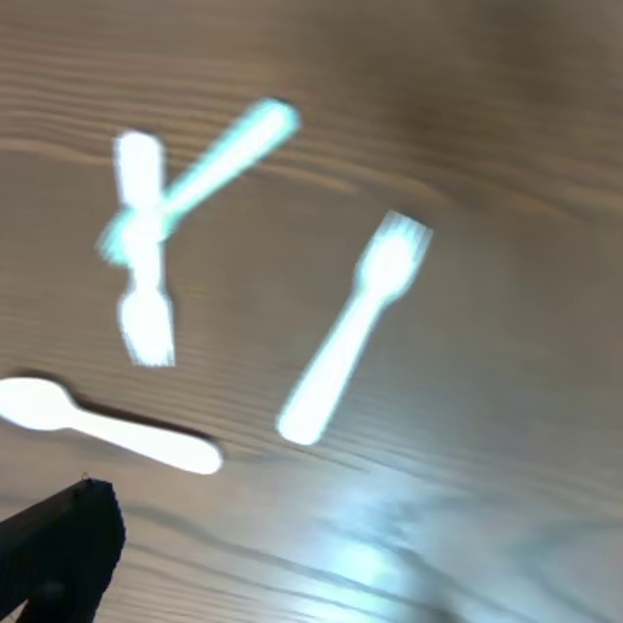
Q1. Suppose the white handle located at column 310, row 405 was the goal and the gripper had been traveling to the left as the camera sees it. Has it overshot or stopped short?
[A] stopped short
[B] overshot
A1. [A] stopped short

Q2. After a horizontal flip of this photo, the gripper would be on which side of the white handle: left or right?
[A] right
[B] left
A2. [B] left

